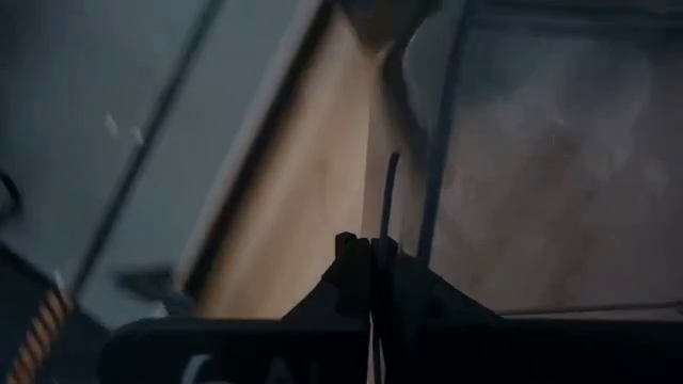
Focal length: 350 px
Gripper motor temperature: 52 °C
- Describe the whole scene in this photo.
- A dark gripper reaches in from the bottom of a dim, blurry view, with a thin dark strip at its tips. Beyond it are tan surfaces bordered by dark edges, with a grey-blue area on the left. A striped orange item shows in the lower left corner.
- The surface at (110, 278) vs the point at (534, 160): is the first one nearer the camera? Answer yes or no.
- no
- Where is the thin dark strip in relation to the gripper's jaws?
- The thin dark strip is between the tips of the gripper's jaws and sticks up past them.
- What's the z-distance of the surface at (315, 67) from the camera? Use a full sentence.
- Seen from the camera, the surface at (315, 67) lies at a depth of 372mm.
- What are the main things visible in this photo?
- Dark gripper jaws, a thin dark strip, tan panel-like surfaces, dark edges and an orange striped item
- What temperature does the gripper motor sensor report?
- 52 °C
